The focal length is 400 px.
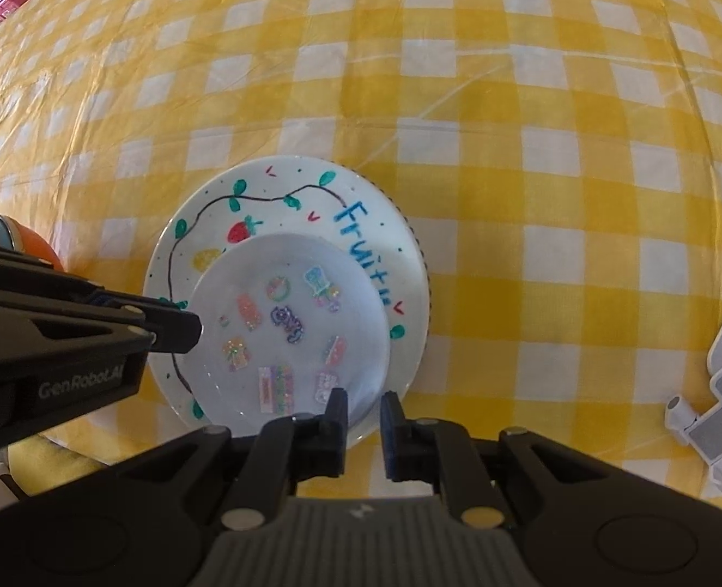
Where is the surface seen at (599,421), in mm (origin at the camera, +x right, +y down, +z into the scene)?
(119, 63, 171)

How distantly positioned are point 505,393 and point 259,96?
218 millimetres

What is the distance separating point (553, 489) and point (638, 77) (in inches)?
9.86

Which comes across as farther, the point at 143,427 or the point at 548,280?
the point at 143,427

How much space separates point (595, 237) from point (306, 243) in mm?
142

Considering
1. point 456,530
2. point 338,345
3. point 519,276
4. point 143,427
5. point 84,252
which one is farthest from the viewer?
point 84,252

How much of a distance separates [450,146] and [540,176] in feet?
0.161

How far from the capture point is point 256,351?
17.3cm

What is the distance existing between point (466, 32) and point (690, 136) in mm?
152

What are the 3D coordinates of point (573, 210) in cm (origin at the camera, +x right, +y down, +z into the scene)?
(10.8, -4.3, 18.5)

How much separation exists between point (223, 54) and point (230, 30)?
0.082 ft

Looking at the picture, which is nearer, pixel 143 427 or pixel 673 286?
pixel 673 286

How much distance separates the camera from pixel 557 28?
0.642 ft

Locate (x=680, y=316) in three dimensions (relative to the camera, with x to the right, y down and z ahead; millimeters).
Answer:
(169, 11, 167)

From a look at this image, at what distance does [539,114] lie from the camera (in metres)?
0.193

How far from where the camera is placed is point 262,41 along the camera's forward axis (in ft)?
0.761

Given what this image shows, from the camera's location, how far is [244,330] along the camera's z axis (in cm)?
17.4

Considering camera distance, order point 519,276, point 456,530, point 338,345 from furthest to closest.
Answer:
point 519,276 > point 338,345 > point 456,530

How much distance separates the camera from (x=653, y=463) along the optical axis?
161mm

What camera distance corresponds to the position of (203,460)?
72 millimetres

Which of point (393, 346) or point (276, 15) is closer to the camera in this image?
point (393, 346)

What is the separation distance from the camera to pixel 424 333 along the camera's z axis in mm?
170

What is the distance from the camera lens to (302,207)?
0.641ft
